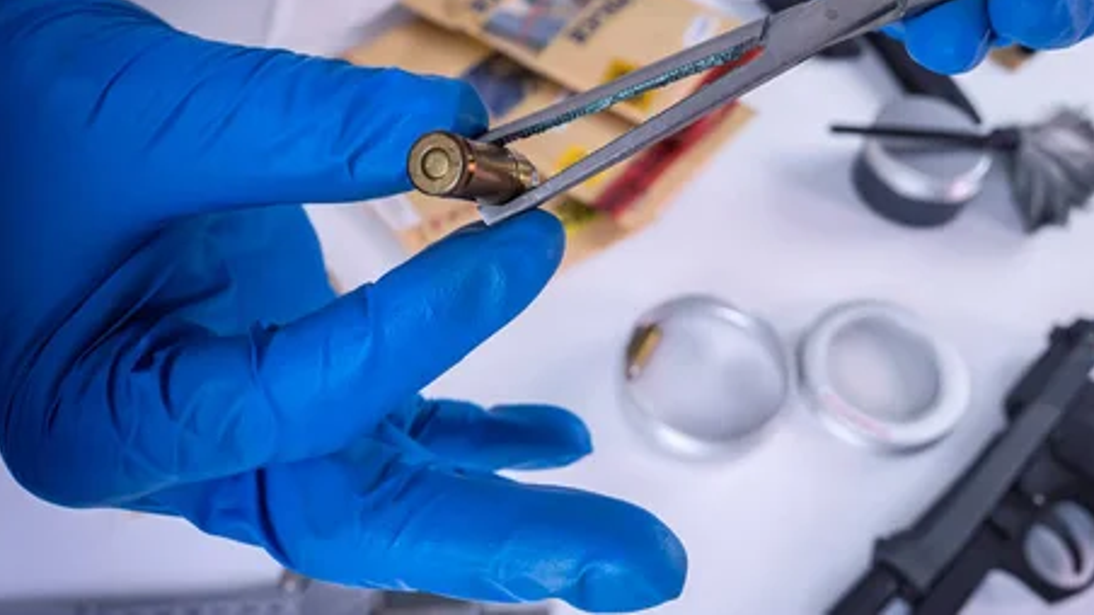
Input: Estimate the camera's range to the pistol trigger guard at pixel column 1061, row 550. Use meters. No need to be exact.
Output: 0.54m.
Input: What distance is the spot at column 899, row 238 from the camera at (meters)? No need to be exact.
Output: 0.61m.
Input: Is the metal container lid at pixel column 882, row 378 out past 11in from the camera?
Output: Yep.
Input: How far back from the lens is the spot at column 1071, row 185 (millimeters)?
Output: 626mm.
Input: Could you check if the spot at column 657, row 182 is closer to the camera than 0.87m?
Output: Yep.
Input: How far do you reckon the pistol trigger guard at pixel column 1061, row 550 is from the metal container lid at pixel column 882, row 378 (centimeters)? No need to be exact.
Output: 9cm.
